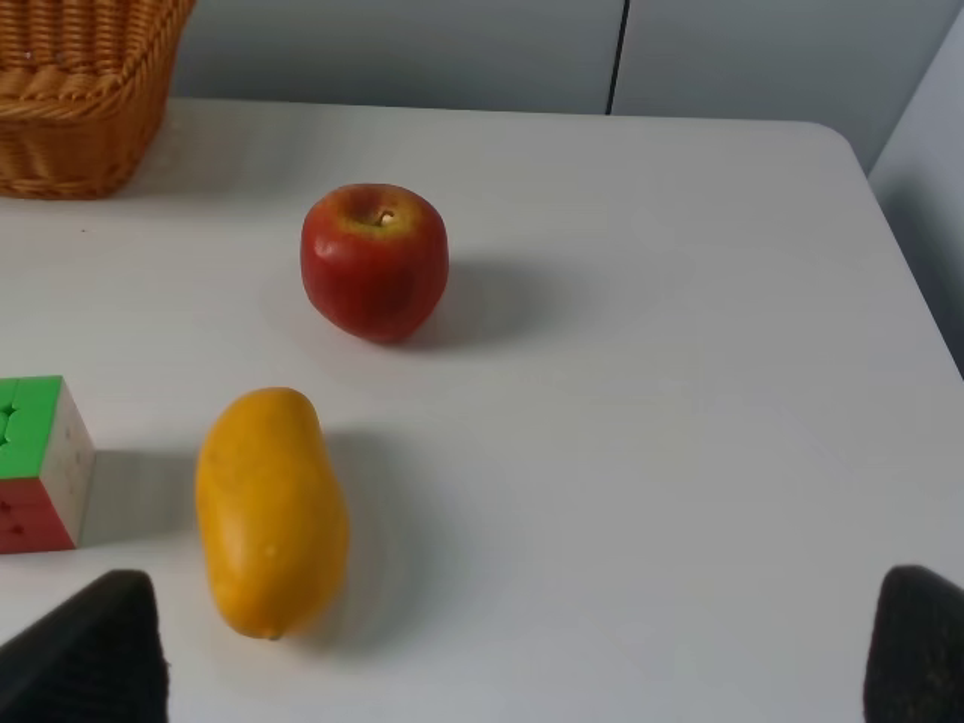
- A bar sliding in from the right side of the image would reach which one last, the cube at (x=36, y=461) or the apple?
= the cube
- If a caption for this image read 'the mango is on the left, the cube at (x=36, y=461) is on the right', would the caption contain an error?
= yes
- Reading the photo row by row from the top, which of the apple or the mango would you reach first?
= the apple
